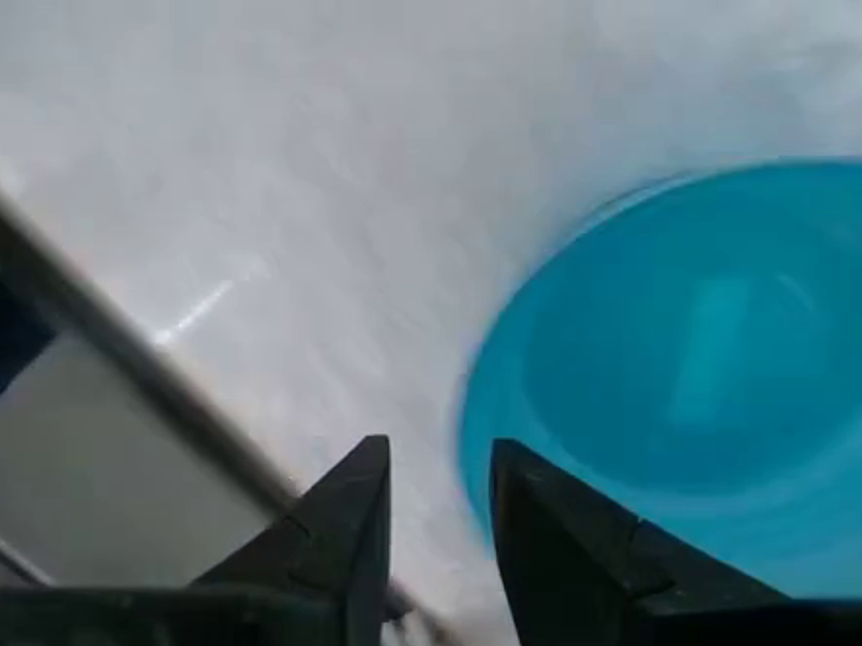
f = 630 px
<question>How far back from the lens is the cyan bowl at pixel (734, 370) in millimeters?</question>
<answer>166</answer>
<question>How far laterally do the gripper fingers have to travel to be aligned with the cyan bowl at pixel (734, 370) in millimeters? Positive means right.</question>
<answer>85</answer>
